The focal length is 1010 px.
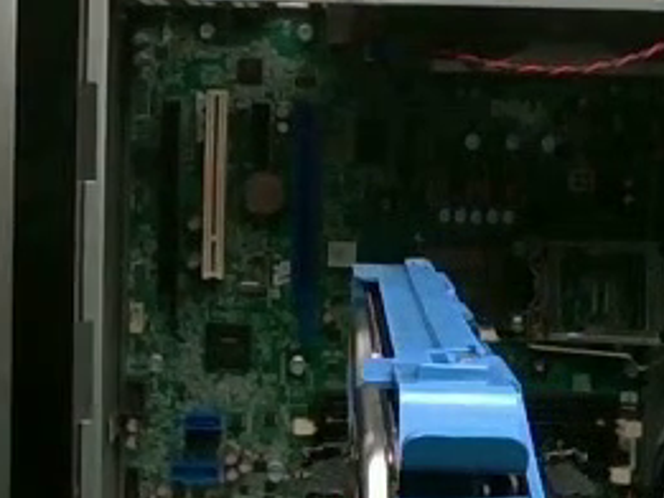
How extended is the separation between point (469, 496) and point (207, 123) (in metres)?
0.335

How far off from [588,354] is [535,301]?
0.119ft

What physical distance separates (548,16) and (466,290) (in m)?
0.184

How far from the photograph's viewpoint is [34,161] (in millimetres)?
311

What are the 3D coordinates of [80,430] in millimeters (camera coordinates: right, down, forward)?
(-79, 56, 328)

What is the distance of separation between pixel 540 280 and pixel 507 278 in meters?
0.015

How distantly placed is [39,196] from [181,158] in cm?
15.5

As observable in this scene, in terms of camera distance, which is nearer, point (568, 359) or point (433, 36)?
point (433, 36)

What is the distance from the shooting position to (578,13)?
315 millimetres

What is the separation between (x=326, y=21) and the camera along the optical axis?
449 millimetres

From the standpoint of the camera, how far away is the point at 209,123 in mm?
455

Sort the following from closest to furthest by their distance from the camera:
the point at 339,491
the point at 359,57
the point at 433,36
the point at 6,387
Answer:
the point at 339,491, the point at 433,36, the point at 359,57, the point at 6,387

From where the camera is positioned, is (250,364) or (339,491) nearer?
(339,491)

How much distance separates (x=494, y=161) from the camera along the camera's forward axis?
0.468 metres

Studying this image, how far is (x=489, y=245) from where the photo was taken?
1.551 feet

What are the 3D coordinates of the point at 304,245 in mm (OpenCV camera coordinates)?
(-13, -3, 471)

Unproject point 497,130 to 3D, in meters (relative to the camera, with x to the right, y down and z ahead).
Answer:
(0.077, -0.056, 0.466)

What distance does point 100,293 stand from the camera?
325 mm

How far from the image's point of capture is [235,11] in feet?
1.508

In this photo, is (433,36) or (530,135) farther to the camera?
(530,135)

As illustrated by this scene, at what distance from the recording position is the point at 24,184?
0.312 m

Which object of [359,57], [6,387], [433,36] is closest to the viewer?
[433,36]
